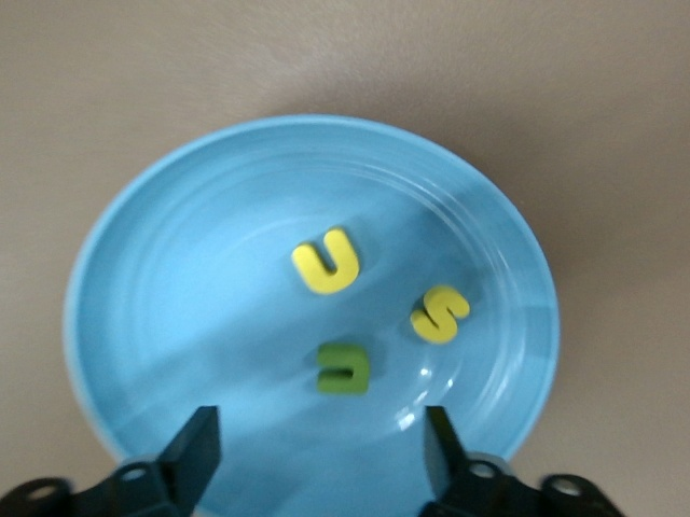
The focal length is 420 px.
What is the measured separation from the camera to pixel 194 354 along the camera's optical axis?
0.184m

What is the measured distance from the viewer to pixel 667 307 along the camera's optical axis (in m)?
0.193

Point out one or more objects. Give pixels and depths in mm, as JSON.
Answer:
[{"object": "blue plate", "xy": [163, 270], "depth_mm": 169}]

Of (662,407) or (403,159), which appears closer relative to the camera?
(403,159)

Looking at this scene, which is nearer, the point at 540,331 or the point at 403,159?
the point at 403,159

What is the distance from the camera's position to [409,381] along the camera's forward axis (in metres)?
0.193

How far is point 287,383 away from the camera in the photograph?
0.630 ft

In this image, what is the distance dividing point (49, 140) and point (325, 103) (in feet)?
0.356

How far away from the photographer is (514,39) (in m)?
0.154

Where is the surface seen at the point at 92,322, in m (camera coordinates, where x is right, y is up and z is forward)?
(-0.102, -0.024, 0.165)

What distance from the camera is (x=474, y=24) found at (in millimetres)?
152

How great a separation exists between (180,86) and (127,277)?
77 millimetres

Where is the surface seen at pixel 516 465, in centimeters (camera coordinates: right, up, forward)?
(9.0, -10.9, 22.2)

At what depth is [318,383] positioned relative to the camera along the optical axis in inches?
7.34

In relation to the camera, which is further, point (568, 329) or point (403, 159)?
point (568, 329)

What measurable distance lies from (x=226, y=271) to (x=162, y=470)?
8.1cm

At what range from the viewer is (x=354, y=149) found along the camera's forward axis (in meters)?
0.149

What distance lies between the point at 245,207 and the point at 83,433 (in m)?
0.149
